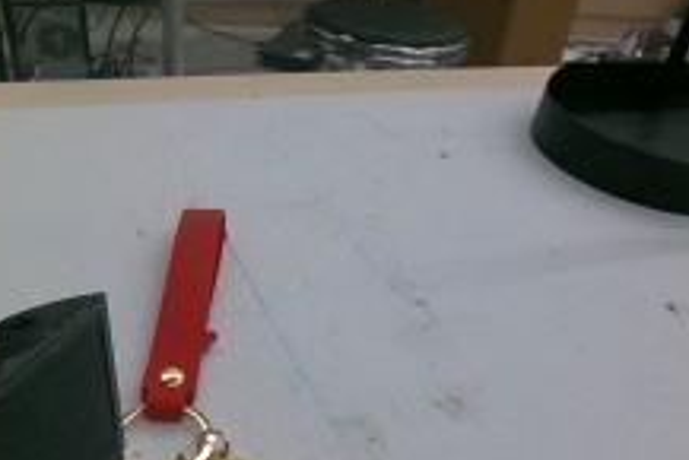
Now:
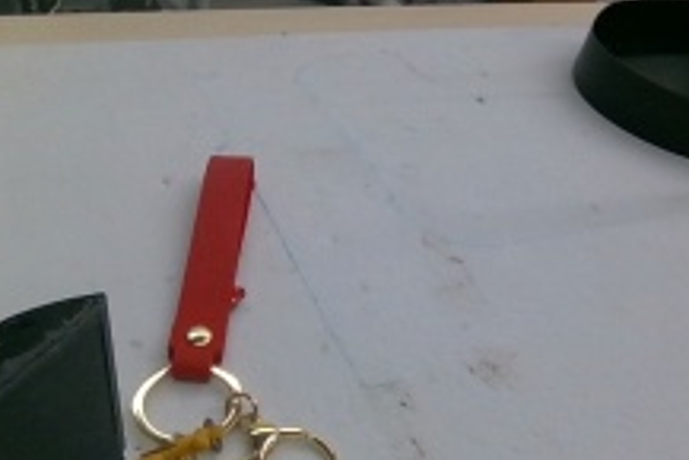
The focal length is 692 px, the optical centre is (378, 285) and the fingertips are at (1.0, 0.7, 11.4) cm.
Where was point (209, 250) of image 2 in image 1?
[182, 297]
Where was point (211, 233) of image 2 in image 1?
[184, 280]
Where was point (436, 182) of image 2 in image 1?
[402, 231]
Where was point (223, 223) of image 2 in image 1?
[196, 271]
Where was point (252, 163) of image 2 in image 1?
[224, 215]
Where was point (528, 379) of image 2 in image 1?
[493, 412]
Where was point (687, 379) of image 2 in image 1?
[645, 409]
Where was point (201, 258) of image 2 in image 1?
[174, 304]
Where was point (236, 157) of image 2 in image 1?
[208, 210]
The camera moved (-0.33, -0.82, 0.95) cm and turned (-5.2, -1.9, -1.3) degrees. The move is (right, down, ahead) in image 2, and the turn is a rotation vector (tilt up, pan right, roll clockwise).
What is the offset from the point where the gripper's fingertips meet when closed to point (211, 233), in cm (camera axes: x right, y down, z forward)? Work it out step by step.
In image 1: (184, 280)
Lens distortion: small
Without the rotation = (184, 280) rotated by (5.2, 1.9, 1.3) degrees = (209, 213)
Parallax in y = 213 - 233 = -20 px
Pixels from centre = 213 - 285 = -72 px
Depth = (focal length * move down - pixels from centre * move ahead) / parallax = (692 * (-0.82) - (-72) * 0.95) / (-20) = (-567.44 - (-68.4)) / (-20) = -499.04 / (-20) = 25.0 cm
Right of the camera = (x - centre x) * depth / focal length = (211 - 378) * 25.0 / 692 = -6.0 cm
Down from the camera = (y - centre y) * depth / focal length = (233 - 285) * 25.0 / 692 = -1.9 cm
Offset = (right, down, depth) - fingertips = (-6.0, -1.9, 25.0) - (1.0, 0.7, 11.4) = (-7.0, -2.6, 13.6) cm
Is that point where the fingertips would close? no
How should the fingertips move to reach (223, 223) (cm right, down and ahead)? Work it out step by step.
In image 1: (196, 271)
Lens distortion: small
Without the rotation = (196, 271) rotated by (5.2, 1.9, 1.3) degrees = (220, 204)
Parallax in y = 204 - 223 = -19 px
Pixels from centre = 204 - 285 = -81 px
Depth = (focal length * move down - pixels from centre * move ahead) / parallax = (692 * (-0.82) - (-81) * 0.95) / (-19) = (-567.44 - (-76.95)) / (-19) = -490.49 / (-19) = 25.8 cm
Right of the camera = (x - centre x) * depth / focal length = (223 - 378) * 25.8 / 692 = -5.8 cm
Down from the camera = (y - centre y) * depth / focal length = (223 - 285) * 25.8 / 692 = -2.3 cm
Offset = (right, down, depth) - fingertips = (-5.8, -2.3, 25.8) - (1.0, 0.7, 11.4) = (-6.8, -3.0, 14.4) cm
Is that point where the fingertips would close? no
